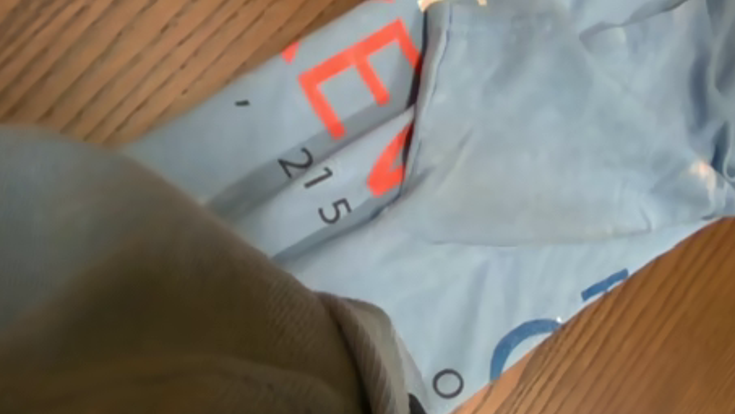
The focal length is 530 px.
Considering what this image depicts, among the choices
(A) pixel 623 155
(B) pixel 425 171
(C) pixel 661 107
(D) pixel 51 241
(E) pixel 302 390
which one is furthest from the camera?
(C) pixel 661 107

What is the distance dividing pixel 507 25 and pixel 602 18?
0.209ft

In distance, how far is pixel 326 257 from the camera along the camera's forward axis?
0.724 ft

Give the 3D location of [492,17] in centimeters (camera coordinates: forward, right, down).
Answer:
(24.0, 5.6, -8.5)

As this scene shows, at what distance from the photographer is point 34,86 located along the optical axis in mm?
201

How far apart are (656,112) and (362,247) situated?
6.96 inches

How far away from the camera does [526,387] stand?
10.88 inches

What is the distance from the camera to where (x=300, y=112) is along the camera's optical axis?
0.747ft

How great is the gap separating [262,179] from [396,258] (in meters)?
0.068

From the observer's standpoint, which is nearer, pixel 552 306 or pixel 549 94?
pixel 549 94

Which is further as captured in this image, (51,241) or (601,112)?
(601,112)

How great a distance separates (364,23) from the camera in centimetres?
23.5

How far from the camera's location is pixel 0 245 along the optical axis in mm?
190

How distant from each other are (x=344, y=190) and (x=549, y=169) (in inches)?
3.93

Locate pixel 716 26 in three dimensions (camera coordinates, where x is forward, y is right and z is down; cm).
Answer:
(28.3, 18.8, -9.7)

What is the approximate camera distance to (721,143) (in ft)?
0.930

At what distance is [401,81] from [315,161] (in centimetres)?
5.4

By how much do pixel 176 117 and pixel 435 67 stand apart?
113 millimetres

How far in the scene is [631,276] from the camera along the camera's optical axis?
0.296 metres

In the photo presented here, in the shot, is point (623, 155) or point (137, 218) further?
point (623, 155)

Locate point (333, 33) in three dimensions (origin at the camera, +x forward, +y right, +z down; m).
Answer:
(0.231, -0.015, -0.075)

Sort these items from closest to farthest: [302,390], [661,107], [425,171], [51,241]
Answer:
[302,390] < [51,241] < [425,171] < [661,107]

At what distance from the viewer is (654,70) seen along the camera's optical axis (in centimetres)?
27.5
